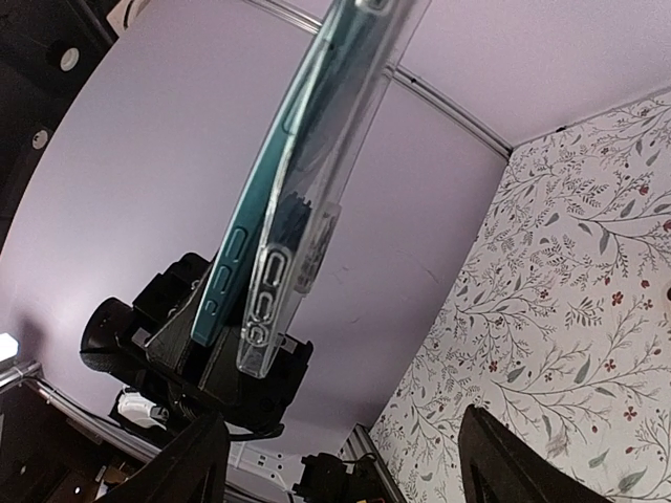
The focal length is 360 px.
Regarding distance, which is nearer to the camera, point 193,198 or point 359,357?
point 193,198

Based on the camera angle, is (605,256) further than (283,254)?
Yes

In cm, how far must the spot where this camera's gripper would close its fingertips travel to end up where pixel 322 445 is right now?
74.3

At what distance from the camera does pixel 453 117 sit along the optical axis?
0.766 metres

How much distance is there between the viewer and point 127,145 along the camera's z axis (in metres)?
0.641

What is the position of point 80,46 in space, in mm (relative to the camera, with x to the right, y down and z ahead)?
(-1508, -1191, 1482)

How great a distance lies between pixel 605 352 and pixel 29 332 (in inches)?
41.00

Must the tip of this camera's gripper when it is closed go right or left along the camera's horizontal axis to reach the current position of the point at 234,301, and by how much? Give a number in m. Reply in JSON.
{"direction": "left", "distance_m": 0.032}

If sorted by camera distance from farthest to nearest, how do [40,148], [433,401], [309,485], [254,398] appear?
[40,148] → [433,401] → [309,485] → [254,398]

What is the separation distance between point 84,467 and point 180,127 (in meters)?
0.867

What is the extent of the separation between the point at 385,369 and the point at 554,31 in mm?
723

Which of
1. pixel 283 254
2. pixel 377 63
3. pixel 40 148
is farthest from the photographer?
pixel 40 148

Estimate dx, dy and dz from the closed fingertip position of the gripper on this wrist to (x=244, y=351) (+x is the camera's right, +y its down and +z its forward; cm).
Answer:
(-3.0, -2.0, 1.4)

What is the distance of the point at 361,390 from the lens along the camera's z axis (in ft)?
2.424

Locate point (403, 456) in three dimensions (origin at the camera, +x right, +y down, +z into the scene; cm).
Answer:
(11.1, 34.8, 52.6)

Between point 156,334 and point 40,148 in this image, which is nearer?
point 156,334

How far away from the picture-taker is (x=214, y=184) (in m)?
0.680

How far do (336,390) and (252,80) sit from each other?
27.10 inches

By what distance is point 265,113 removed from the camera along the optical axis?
2.287ft

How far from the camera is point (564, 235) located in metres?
0.453

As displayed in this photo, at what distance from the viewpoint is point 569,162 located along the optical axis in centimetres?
51.1

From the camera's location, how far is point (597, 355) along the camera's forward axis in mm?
308

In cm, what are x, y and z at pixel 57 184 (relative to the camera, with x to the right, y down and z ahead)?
(-61.3, -14.1, 60.7)

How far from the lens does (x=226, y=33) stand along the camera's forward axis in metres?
0.676

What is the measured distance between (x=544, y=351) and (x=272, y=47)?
2.526 feet

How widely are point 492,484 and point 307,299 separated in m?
0.653

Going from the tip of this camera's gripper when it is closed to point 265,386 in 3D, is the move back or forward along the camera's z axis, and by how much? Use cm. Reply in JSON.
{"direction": "forward", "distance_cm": 7.9}
